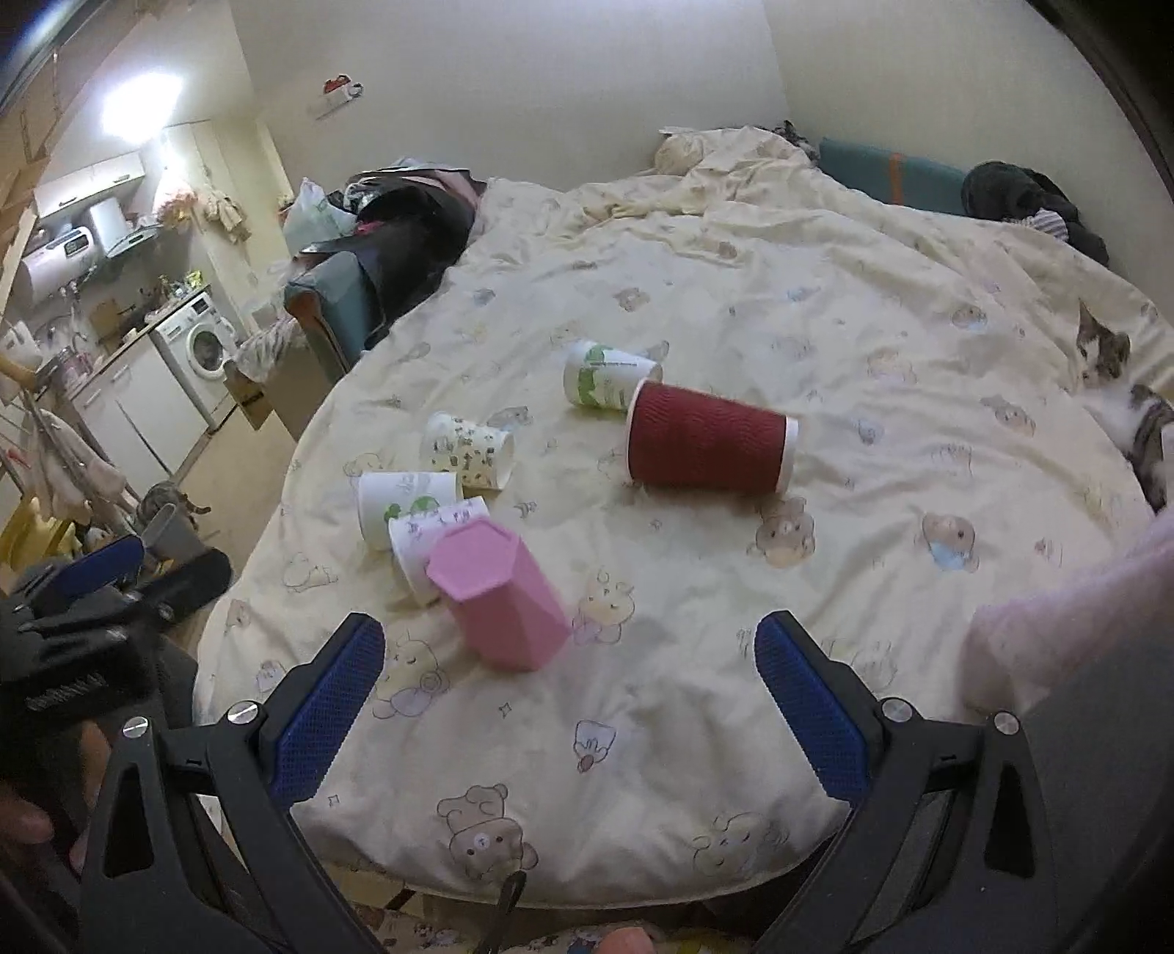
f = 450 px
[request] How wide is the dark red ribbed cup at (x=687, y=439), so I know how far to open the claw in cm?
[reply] 7.3 centimetres.
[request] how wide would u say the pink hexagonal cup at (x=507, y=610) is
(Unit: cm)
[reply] 5.2 centimetres.
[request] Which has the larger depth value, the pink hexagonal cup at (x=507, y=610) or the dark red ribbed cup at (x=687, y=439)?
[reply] The dark red ribbed cup.
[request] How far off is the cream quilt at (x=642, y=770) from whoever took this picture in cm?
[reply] 21.2 centimetres.
